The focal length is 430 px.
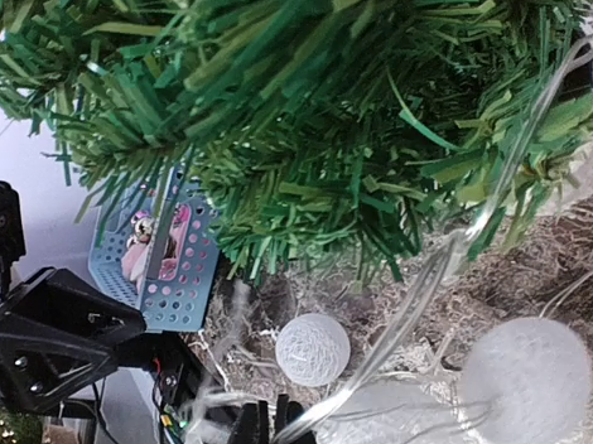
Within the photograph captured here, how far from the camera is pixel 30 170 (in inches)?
23.08

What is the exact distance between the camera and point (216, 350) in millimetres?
431

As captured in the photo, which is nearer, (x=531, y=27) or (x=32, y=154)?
(x=531, y=27)

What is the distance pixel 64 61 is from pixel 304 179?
0.207 feet

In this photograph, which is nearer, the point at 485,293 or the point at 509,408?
the point at 509,408

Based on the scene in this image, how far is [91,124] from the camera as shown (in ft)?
0.266

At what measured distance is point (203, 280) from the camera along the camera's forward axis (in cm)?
45.0

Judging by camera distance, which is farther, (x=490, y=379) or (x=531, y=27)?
(x=490, y=379)

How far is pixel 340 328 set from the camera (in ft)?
0.998

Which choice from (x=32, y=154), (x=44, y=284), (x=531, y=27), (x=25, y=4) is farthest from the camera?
(x=32, y=154)

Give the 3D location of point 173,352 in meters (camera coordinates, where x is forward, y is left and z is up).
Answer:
(0.488, 0.146, -0.158)

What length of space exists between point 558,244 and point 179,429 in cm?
43.9

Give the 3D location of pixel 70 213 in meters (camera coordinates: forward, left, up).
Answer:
(0.639, 0.369, 0.010)

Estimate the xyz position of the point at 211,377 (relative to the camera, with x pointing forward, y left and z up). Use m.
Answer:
(0.426, 0.087, -0.163)

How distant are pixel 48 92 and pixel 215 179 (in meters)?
0.049

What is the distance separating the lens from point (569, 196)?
7.52 inches

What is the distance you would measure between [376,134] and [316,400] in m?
0.257

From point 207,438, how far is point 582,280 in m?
0.375

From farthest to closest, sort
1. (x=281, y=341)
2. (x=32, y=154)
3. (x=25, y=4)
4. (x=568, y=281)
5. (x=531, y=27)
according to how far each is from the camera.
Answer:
1. (x=32, y=154)
2. (x=281, y=341)
3. (x=568, y=281)
4. (x=531, y=27)
5. (x=25, y=4)

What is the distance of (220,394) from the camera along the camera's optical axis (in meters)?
0.408

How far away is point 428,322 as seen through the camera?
0.819 ft

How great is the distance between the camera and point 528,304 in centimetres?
20.2

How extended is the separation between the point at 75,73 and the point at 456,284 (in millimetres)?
223
